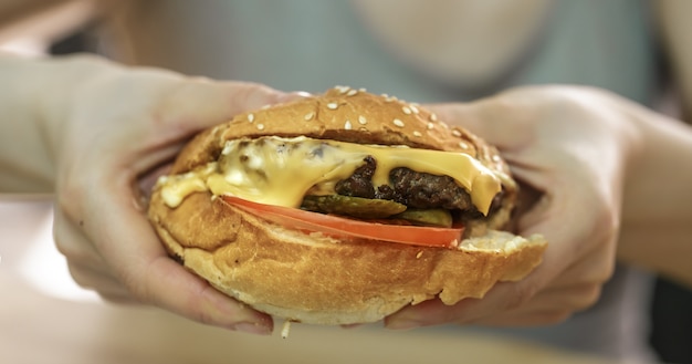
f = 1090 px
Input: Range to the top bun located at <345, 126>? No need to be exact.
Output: About 12 inches.
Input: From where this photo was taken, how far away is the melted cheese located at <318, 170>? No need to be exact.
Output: About 12 inches.
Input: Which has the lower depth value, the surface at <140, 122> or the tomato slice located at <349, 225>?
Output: The tomato slice located at <349, 225>.
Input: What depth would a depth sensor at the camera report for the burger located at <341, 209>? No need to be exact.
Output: About 12 inches.
